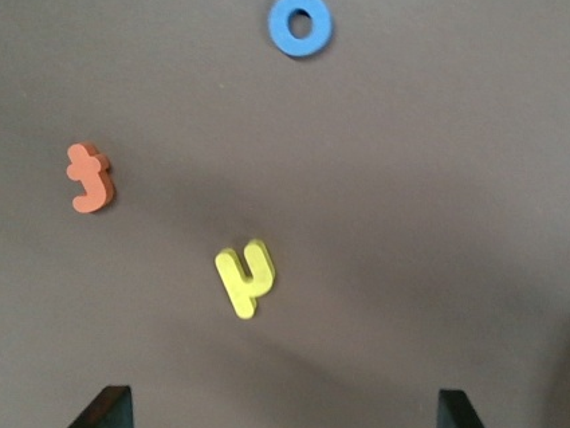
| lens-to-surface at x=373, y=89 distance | 21.9 cm |
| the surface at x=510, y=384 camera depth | 24.5 cm |
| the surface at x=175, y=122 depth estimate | 23.5 cm |
